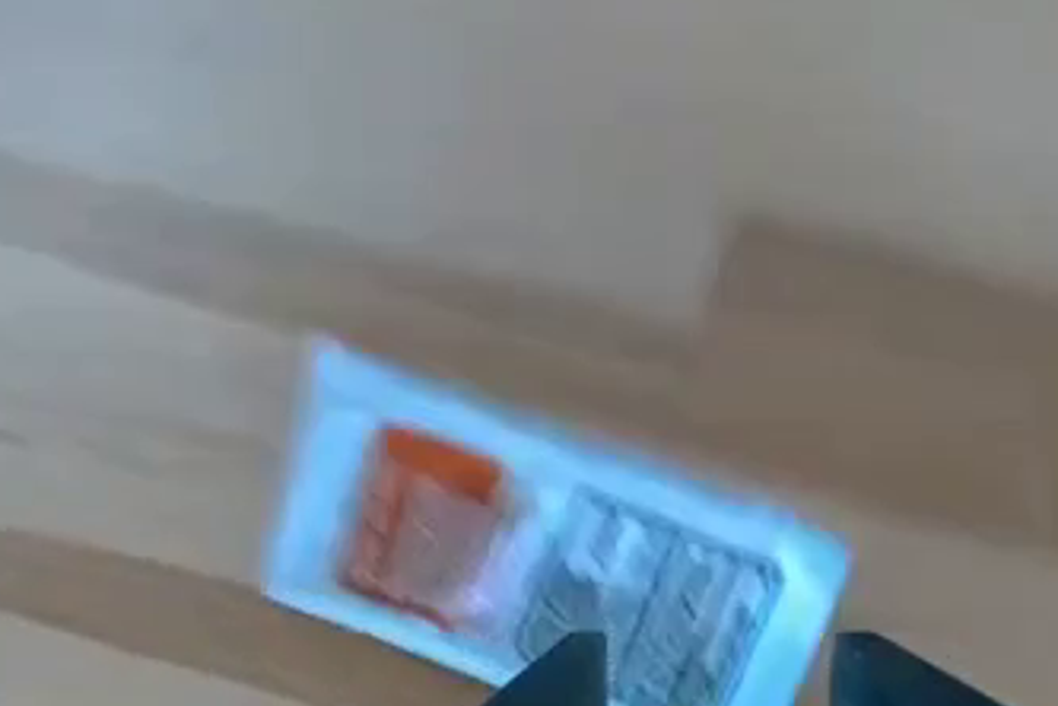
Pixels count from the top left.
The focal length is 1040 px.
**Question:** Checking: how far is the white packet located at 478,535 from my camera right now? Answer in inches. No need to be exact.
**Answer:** 5 in

